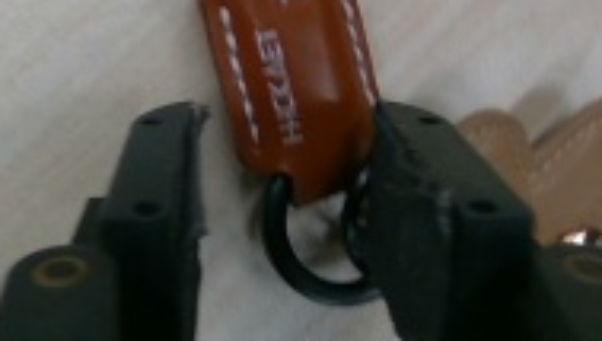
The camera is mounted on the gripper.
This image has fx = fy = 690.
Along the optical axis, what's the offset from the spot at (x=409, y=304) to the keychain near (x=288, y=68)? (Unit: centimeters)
2.1 centimetres
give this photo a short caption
brown leather keychain between gripper fingers
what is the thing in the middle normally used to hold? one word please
keys
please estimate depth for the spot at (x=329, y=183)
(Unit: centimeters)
9.9 centimetres
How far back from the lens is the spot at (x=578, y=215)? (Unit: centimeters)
13.9 centimetres
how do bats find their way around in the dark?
many bats make high-pitched sounds and listen for the echoes.
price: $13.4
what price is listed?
$13.4
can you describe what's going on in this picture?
a brown leather keychain with white stitching and a black ring lies on a pale surface, between two dark gripper fingers. part of a tan leather item with stitched edges shows on the right. the picture is a bit blurry.
